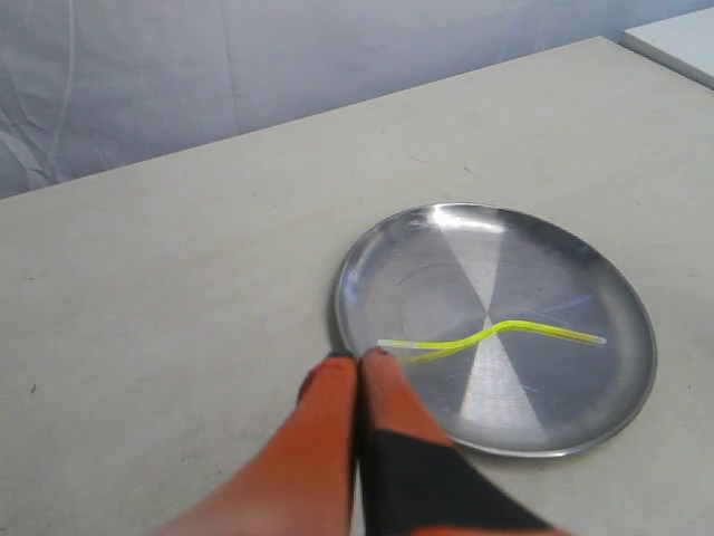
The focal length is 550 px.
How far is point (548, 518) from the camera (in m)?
0.354
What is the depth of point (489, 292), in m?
0.485
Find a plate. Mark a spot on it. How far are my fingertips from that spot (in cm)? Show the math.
Where the fingertips would meet: at (363, 390), depth ≈ 12.0 cm
Plate: at (440, 273), depth ≈ 49.8 cm
Ahead = object depth - fingertip depth = 49.8 - 12.0 = 37.8 cm
Right of the fingertips ≈ 7.5 cm
Down from the fingertips ≈ -0.5 cm
Straight-line distance = √(ahead² + right² + down²) = √(37.8² + 7.5² + (-0.5)²) = 38.5 cm
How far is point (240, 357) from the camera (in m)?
0.425
